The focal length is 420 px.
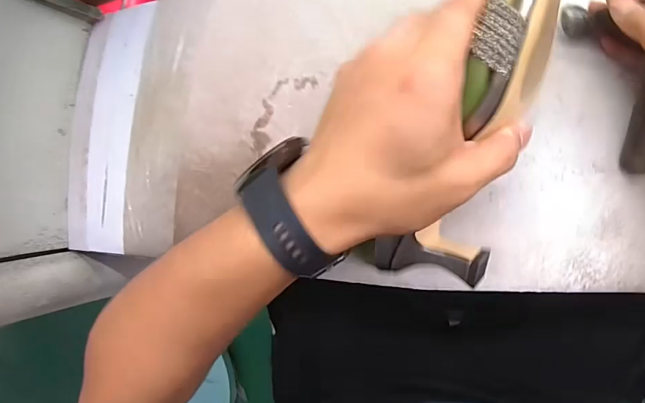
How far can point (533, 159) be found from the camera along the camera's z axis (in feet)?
0.916

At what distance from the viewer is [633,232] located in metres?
0.257

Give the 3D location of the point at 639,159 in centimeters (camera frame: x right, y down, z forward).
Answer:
(22.0, -3.5, 23.7)

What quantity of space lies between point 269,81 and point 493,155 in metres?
0.201

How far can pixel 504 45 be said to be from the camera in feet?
0.585

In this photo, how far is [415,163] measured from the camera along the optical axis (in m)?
0.182

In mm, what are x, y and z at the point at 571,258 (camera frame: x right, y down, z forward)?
(181, 41, 269)

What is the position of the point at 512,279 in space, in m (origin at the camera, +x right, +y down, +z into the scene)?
(0.139, 0.058, 0.286)

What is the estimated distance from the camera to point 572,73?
26.7 cm

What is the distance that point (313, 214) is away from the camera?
199mm

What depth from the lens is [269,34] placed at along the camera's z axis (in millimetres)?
332

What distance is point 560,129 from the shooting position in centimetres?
27.3

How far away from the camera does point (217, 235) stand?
0.221m
